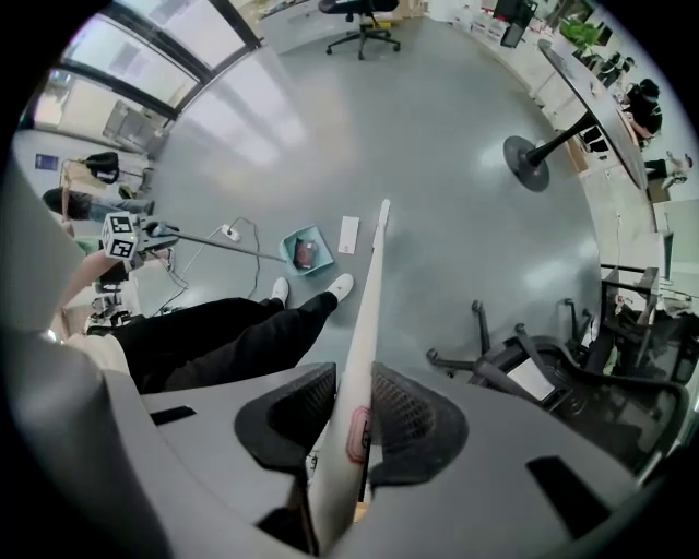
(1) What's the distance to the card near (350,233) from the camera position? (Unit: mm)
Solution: 920 millimetres
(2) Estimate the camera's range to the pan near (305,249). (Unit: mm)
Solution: 934 millimetres
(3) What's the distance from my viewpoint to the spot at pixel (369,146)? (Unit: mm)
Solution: 849 millimetres
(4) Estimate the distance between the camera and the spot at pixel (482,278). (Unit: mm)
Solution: 838 millimetres
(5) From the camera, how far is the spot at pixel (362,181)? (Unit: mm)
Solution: 881 millimetres
